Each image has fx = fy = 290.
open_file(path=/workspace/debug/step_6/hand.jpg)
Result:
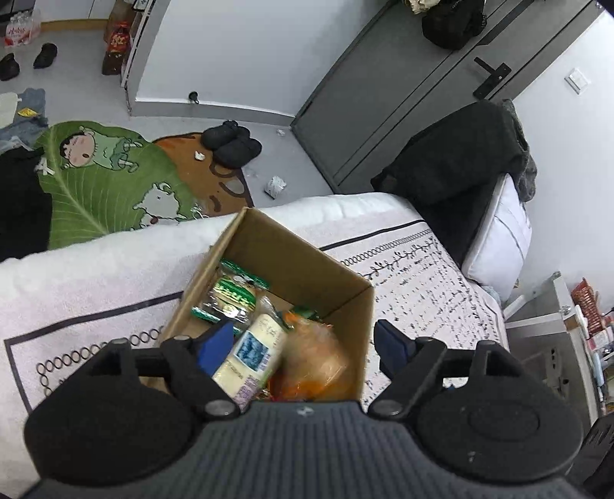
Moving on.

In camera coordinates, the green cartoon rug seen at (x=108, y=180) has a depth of 73cm.
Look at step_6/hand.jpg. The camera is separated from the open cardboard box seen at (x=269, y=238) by 27cm.
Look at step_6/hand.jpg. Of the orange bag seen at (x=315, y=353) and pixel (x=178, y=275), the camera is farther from pixel (x=178, y=275).
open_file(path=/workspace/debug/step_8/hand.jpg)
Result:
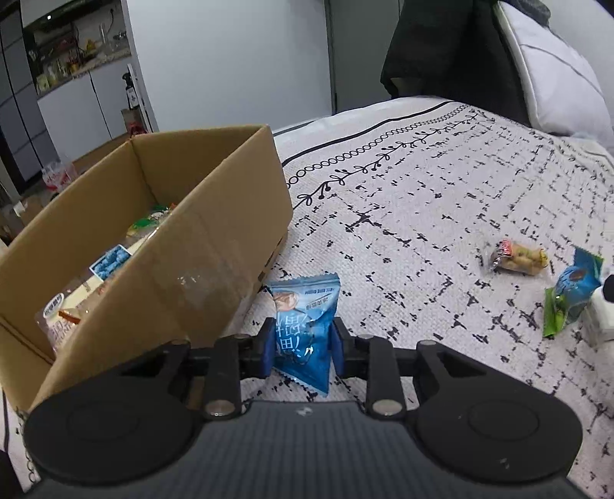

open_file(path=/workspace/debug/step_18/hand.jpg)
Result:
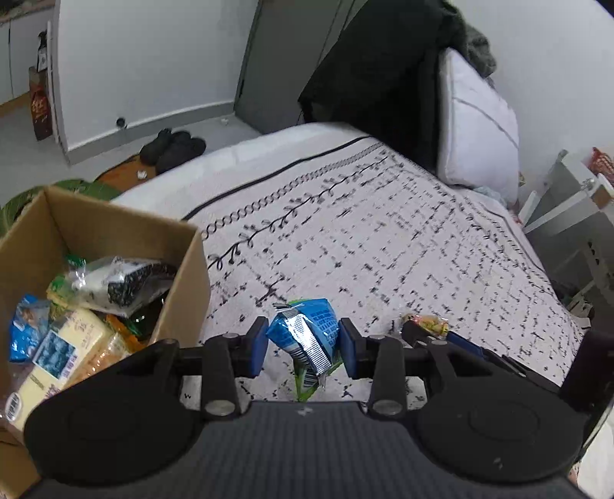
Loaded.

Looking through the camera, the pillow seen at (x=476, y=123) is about 43cm away.
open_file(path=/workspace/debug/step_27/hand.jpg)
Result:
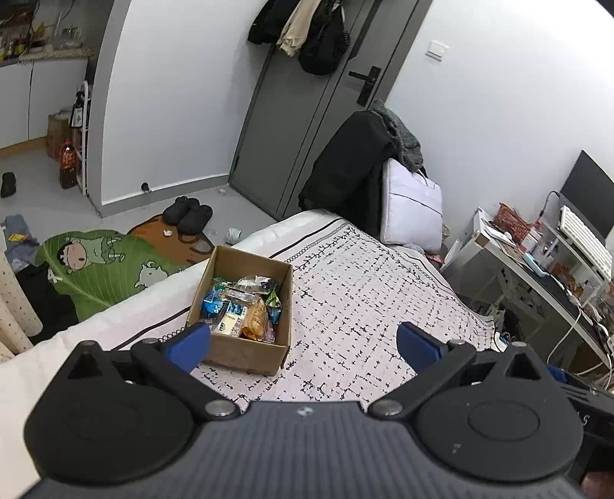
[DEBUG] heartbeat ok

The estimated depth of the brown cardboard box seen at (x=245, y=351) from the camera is 39cm.
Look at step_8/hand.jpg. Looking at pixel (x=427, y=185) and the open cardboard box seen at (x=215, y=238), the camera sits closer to the open cardboard box seen at (x=215, y=238).
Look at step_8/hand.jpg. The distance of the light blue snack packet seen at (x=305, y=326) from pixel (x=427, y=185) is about 19cm.
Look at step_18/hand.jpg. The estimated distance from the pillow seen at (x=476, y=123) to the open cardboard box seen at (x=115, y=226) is 58cm.
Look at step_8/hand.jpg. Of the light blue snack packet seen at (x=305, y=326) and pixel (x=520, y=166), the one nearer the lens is the light blue snack packet seen at (x=305, y=326).
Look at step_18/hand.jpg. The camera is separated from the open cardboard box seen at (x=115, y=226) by 17cm.
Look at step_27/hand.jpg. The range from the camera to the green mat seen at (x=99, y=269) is 94cm.
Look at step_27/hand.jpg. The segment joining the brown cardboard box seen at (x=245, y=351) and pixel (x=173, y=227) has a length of 111cm.
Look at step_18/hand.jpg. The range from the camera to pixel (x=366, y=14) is 39cm.
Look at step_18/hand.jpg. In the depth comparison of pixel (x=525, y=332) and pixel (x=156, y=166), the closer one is pixel (x=525, y=332).
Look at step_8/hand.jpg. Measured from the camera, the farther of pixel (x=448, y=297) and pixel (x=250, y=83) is pixel (x=250, y=83).
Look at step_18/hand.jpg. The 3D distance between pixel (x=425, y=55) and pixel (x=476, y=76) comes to 16cm.
